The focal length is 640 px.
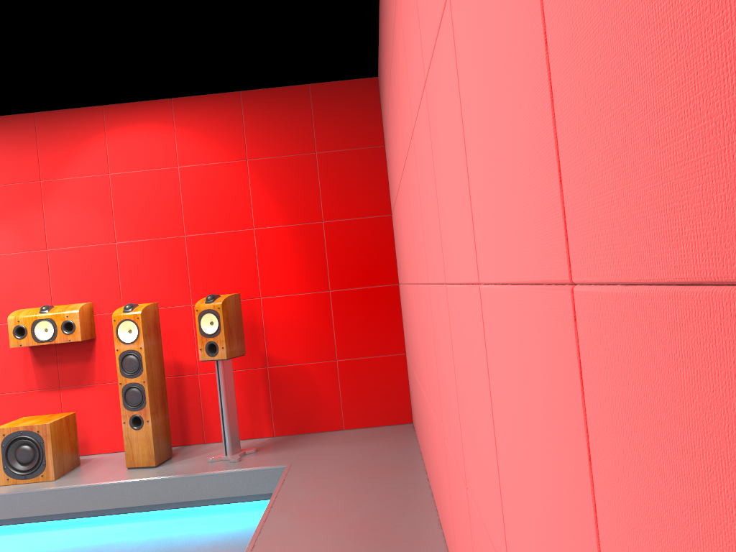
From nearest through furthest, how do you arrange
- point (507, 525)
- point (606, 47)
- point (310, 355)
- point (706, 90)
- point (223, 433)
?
point (706, 90) < point (606, 47) < point (507, 525) < point (223, 433) < point (310, 355)

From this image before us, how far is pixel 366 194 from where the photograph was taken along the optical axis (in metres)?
4.58

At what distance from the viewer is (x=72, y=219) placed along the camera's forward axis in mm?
4595

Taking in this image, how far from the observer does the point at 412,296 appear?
3075 millimetres

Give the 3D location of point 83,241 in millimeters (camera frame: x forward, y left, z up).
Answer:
(4593, 2048, 246)

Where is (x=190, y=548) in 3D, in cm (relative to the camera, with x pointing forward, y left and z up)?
(331, 92, -141)

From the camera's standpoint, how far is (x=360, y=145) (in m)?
4.58

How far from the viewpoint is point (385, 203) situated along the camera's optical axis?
457 cm

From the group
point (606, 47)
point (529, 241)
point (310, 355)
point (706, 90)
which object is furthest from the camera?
point (310, 355)

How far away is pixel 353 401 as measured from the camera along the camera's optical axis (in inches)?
180

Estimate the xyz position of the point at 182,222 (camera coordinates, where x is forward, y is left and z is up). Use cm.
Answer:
(459, 134, 39)

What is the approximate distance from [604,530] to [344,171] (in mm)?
4166

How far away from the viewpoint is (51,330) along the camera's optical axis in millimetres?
4368

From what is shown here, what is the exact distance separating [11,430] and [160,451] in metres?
0.91

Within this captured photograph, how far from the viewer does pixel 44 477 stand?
13.0ft

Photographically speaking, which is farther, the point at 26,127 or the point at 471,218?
the point at 26,127

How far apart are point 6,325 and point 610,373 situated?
4971 mm

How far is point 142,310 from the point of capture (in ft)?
13.3

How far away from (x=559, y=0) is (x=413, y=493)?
9.31ft

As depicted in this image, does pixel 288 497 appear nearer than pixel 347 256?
Yes

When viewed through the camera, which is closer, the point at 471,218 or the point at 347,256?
the point at 471,218

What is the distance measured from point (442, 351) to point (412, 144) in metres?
0.74

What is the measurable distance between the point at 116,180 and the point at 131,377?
1.47 m
